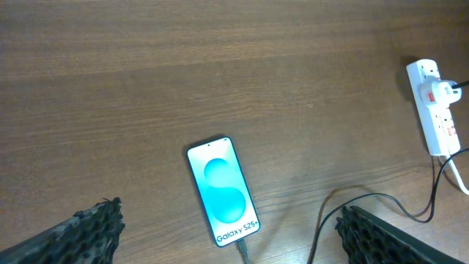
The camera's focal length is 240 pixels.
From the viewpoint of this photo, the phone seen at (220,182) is 37.2 centimetres away.
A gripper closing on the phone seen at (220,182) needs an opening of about 7.2 centimetres.
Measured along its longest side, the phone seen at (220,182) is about 15.7 centimetres.
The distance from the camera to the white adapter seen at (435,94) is 46.4 centimetres.
